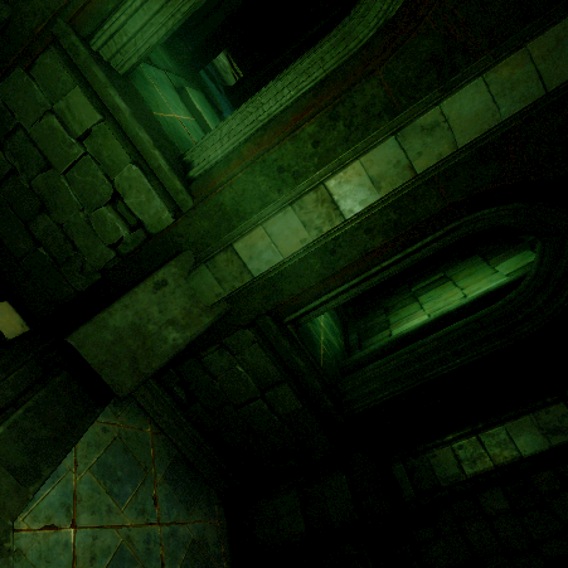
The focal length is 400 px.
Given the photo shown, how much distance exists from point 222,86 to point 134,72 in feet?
27.3

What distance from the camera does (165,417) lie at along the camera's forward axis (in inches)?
225

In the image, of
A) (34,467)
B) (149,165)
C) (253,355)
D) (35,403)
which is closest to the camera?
(34,467)

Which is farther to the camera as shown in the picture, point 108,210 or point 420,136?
point 108,210

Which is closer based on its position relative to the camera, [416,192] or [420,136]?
[420,136]

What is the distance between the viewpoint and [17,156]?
4.90m

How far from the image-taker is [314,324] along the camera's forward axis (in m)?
6.93

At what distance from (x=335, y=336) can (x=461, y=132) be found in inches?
177

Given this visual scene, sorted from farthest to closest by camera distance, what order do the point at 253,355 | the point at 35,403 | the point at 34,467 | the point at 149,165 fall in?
the point at 253,355 > the point at 149,165 > the point at 35,403 > the point at 34,467

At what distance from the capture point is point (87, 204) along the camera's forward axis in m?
5.04

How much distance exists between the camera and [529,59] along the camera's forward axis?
156 inches

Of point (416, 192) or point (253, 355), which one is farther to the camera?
point (253, 355)

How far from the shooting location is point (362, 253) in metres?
4.85

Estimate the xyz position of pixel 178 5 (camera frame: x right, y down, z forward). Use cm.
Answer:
(-121, -313, 472)

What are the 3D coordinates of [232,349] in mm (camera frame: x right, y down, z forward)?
(-734, 933, 5577)

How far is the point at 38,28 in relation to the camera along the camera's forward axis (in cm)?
436

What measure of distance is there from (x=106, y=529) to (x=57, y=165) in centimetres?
425

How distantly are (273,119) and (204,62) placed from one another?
5.73 m

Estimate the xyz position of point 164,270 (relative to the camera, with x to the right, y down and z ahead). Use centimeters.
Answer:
(-146, -16, 484)

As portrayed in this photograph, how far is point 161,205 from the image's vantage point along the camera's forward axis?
4.92 m

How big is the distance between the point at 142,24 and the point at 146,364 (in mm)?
3910

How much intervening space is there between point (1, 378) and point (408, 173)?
5.14 meters

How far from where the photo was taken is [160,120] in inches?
216
